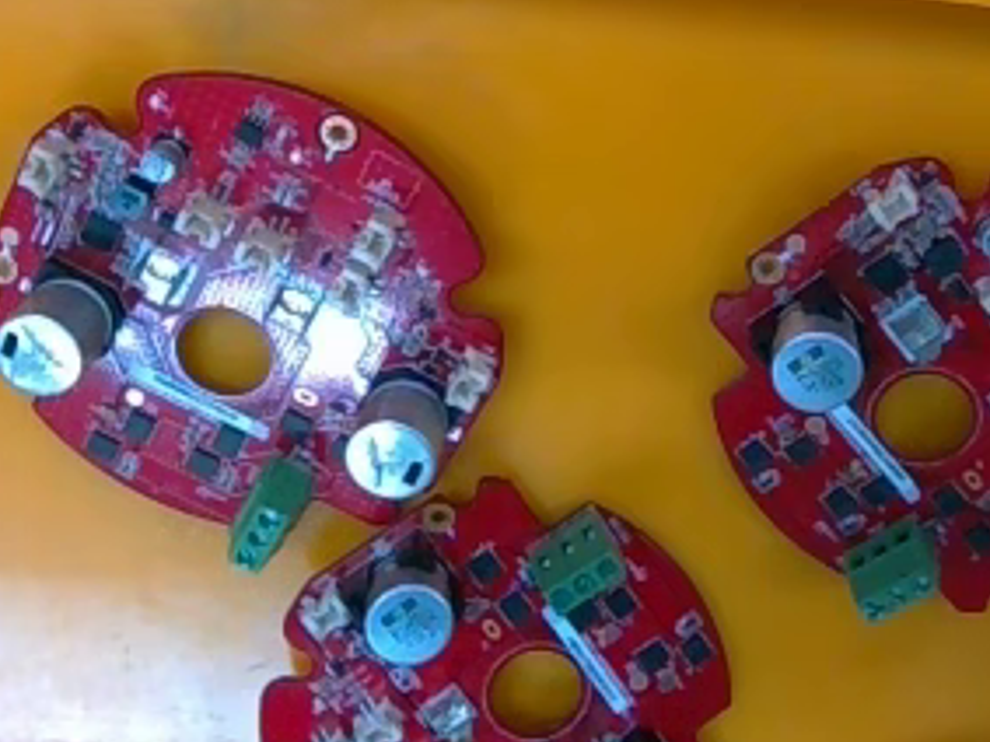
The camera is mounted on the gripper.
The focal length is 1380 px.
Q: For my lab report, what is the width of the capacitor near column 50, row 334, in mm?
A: 15
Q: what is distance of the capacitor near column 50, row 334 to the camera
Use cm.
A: 23.0
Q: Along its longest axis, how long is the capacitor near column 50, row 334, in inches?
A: 0.8
